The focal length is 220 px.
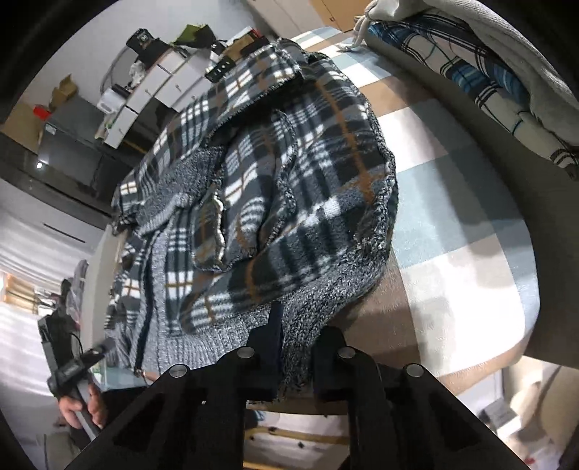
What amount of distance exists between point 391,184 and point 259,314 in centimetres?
10.5

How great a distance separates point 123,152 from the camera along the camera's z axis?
1320 millimetres

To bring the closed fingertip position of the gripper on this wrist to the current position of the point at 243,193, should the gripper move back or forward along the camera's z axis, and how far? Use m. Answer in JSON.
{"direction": "forward", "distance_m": 0.039}

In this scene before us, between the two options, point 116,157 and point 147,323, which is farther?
point 116,157

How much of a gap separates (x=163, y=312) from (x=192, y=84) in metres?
1.495

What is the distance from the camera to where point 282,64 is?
0.589 ft

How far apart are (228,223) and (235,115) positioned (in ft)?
0.381

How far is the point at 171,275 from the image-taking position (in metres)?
0.200

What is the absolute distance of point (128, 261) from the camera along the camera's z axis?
0.309 meters

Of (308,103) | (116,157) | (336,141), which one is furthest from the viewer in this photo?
(116,157)

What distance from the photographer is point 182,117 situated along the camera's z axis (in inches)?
10.25

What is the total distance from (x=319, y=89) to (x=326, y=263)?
0.597 feet

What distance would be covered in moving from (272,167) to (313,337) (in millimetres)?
132

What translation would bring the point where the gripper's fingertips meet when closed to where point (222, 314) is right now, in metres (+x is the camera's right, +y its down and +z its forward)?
(-0.049, 0.005, 0.009)

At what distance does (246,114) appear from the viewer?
19.6 cm

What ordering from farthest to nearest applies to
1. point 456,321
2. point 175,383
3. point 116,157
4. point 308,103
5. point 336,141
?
point 116,157 > point 308,103 > point 336,141 > point 456,321 > point 175,383

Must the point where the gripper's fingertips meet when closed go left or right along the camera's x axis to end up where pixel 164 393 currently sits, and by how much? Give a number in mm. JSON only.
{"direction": "left", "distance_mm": 44}

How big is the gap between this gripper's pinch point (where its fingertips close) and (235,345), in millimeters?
46

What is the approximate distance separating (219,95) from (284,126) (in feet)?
0.505

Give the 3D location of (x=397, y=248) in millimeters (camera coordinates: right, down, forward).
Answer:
(56, -2, 116)

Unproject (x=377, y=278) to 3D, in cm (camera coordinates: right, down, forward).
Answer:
(4.1, 1.4, 10.9)

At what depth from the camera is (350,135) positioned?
0.435 ft

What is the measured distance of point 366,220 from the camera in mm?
109

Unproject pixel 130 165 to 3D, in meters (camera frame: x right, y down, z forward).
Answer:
(-1.386, -0.724, 1.397)

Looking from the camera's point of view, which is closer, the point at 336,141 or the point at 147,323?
the point at 336,141

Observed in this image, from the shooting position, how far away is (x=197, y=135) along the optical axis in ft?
0.797

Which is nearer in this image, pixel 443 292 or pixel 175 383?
pixel 175 383
